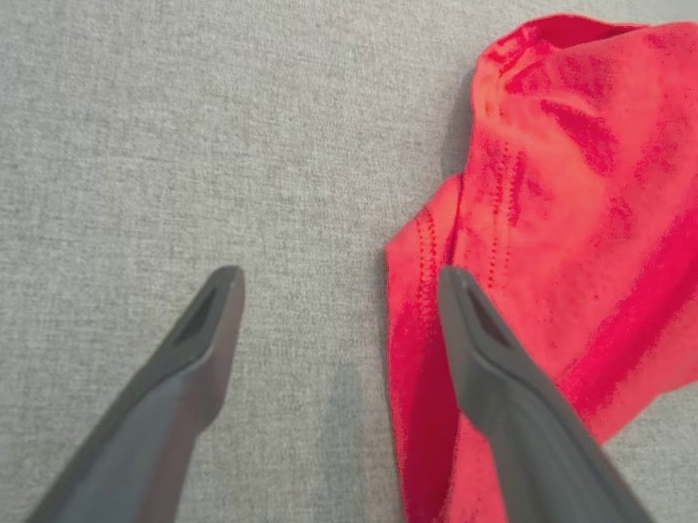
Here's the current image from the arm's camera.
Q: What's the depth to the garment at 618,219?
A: Approximately 6.8 inches
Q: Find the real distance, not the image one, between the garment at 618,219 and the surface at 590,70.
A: Approximately 2.5 inches
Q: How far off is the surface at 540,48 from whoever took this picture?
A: Approximately 8.6 inches
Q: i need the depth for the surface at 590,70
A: Approximately 7.7 inches
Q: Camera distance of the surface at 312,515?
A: Approximately 5.0 inches
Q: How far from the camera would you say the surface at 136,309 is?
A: Approximately 5.0 inches
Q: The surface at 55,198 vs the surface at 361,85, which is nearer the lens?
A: The surface at 55,198
